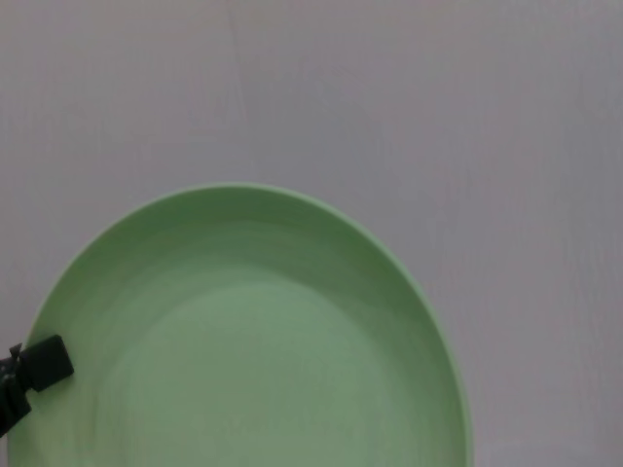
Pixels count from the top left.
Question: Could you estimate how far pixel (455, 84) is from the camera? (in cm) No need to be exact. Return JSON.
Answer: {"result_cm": 31}

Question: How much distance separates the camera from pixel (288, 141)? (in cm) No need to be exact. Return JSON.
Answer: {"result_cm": 31}

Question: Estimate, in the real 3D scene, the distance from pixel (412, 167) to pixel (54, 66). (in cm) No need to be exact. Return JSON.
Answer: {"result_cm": 20}

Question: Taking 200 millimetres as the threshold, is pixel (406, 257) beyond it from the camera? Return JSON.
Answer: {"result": true}

